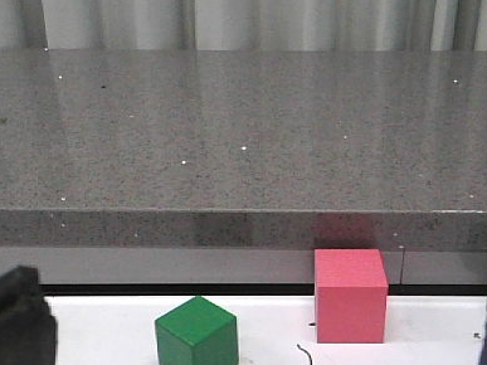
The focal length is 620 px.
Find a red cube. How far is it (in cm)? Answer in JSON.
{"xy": [349, 275], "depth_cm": 52.9}
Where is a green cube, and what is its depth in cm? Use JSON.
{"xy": [198, 341], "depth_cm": 46.9}
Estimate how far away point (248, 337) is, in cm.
54.5
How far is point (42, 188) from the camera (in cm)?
60.6
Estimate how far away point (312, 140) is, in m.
0.72
